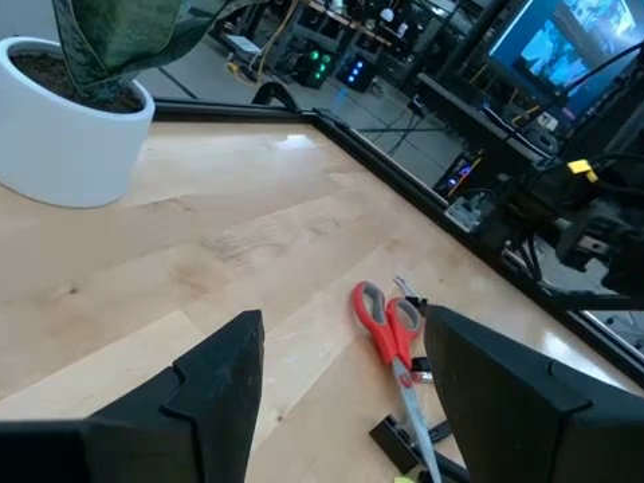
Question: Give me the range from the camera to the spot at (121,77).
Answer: roughly 268 millimeters

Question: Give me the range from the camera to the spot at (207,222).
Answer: roughly 357 millimeters

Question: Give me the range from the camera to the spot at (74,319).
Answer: roughly 218 millimeters

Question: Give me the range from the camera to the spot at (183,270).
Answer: roughly 295 millimeters

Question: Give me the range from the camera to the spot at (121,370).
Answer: roughly 212 millimeters

